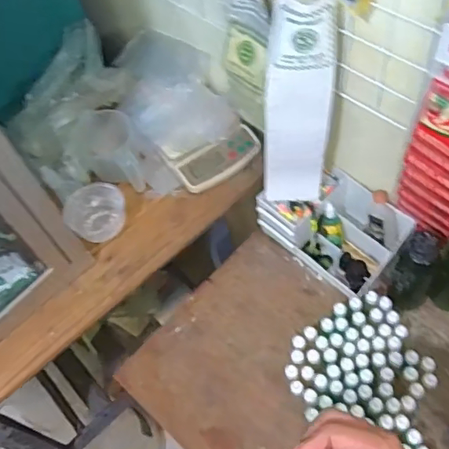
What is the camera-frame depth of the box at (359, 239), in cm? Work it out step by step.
Edges: (261, 191), (381, 273)
Real size across the view: about 25.4 cm
Size in the image = sqrt((381 - 261)^2 + (273 - 191)^2) = 145 px
Focal length: about 540 px
Depth = focal length * real size / size in the image = 540 * 25.4 / 145 = 94.6 cm
